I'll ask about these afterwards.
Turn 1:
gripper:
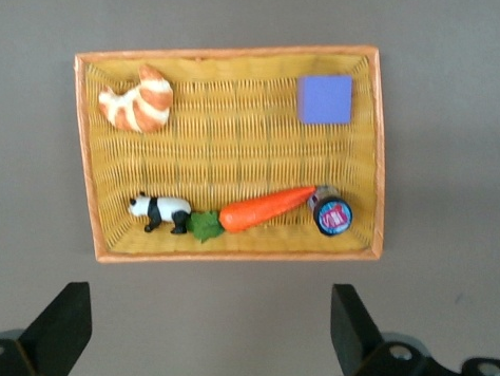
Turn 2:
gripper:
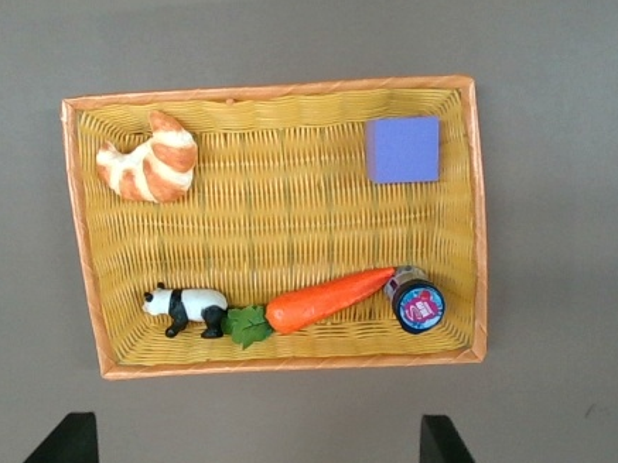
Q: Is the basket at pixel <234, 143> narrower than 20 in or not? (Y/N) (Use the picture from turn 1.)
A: Y
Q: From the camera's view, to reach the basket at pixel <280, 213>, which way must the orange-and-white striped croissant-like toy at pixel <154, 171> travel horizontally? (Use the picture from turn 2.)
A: right
